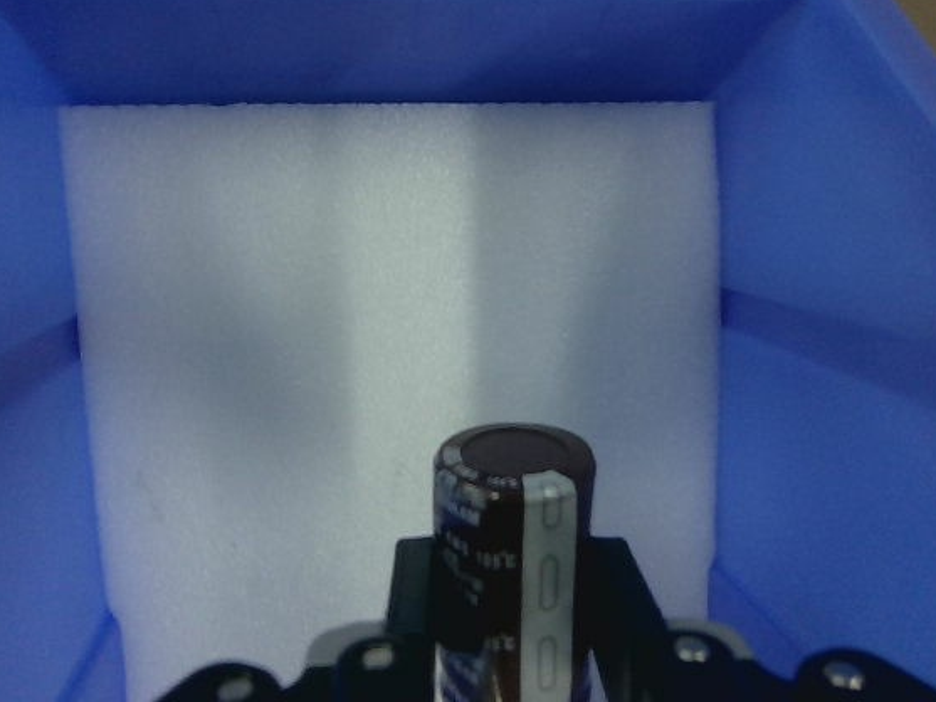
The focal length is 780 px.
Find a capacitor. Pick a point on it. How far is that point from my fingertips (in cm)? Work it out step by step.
Where the fingertips would meet: pixel (511, 585), depth ~ 16.0 cm
Capacitor: pixel (513, 484), depth ~ 13.2 cm
Ahead = object depth - fingertip depth = 13.2 - 16.0 = -2.8 cm
Right of the fingertips ~ -0.2 cm
Down from the fingertips ~ -2.8 cm
Distance = sqrt(ahead**2 + right**2 + down**2) = sqrt((-2.8)**2 + (-0.2)**2 + (-2.8)**2) = 4.0 cm
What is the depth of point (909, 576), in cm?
16.8
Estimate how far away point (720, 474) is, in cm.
24.0
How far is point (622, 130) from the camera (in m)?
0.223
